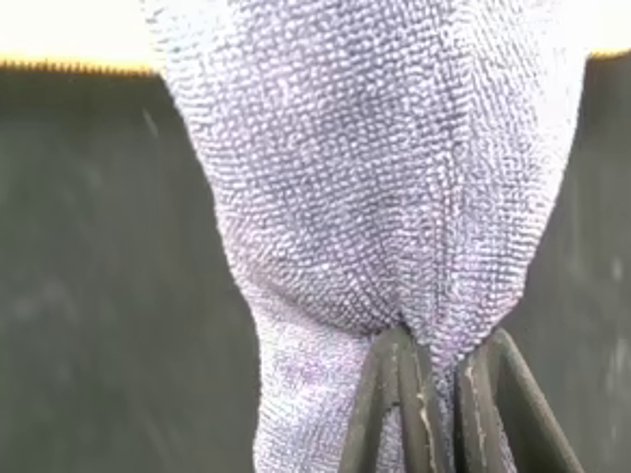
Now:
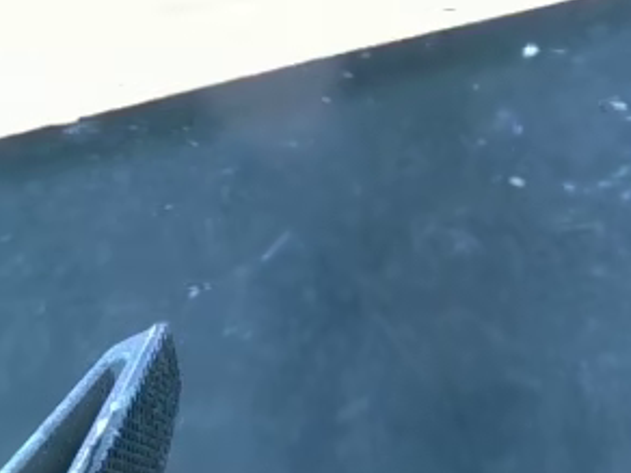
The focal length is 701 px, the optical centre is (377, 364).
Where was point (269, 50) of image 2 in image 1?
[86, 50]
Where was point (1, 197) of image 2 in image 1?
out of view
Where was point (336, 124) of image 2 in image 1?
[155, 163]
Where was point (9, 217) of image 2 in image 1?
out of view
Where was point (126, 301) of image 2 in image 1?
out of view
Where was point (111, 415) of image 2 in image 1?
on the gripper
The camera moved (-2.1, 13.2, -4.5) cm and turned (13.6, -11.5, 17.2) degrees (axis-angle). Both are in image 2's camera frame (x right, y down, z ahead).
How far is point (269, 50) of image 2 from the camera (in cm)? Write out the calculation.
In image 1: (86, 50)
Lens distortion: small
With the camera's turn undone = (86, 50) rotated by (-13.6, 11.5, -17.2) degrees = (205, 312)
Disparity in y = 312 − 50 = 262 px
Pixels from centre = 312 − 364 = -52 px
Depth = (focal length × move down − pixels from centre × move ahead) / disparity = (701 × 13.2 − (-52) × (-4.5)) / 262 = (9253.2 − 234) / 262 = 9019.2 / 262 = 34.4 cm
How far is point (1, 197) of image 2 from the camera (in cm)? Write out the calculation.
In image 1: out of view, so can't triangulate
Estimated depth ≈ 33.4 cm
